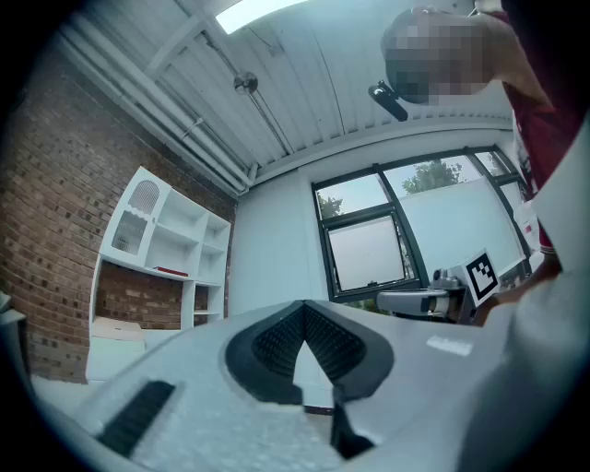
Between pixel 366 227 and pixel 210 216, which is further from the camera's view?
pixel 366 227

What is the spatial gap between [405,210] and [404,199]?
157 millimetres

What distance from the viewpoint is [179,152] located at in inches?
46.75

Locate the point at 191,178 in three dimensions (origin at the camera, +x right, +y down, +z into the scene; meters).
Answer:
(-1.280, -0.672, 1.368)

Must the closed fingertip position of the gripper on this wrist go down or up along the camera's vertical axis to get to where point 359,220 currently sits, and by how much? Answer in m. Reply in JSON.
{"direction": "up", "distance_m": 0.211}

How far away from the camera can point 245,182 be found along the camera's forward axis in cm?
169.4

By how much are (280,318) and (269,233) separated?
157.4cm

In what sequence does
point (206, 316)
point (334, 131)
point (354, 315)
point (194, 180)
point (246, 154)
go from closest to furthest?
point (354, 315) < point (206, 316) < point (194, 180) < point (334, 131) < point (246, 154)

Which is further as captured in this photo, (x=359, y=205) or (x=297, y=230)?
(x=359, y=205)

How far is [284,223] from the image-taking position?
1.597 metres

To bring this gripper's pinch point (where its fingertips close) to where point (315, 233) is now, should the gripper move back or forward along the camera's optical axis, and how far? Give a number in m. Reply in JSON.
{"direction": "forward", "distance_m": 1.302}

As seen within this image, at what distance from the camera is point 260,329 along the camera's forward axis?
0.070m

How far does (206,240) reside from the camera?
4.524ft

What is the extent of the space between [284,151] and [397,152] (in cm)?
157.3

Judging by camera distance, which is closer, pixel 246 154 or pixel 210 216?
pixel 210 216

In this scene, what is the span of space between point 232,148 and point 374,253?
224.8 cm

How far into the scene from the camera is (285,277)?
1.349 m

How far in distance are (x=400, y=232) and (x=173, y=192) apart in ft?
7.146

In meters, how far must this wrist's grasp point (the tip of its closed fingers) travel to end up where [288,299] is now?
1.281

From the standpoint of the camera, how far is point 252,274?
4.962 feet

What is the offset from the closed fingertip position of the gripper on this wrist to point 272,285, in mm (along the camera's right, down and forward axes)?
(-269, 473, 1258)

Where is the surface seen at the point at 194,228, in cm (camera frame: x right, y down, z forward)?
(-102.1, -6.0, 120.0)

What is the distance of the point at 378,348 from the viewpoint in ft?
0.154

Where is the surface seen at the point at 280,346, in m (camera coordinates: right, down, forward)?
(-0.011, 0.075, 0.078)

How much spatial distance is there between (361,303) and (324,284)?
465mm

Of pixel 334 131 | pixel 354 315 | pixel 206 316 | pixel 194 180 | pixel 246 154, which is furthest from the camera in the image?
pixel 246 154

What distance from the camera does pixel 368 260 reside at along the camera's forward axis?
1433 mm
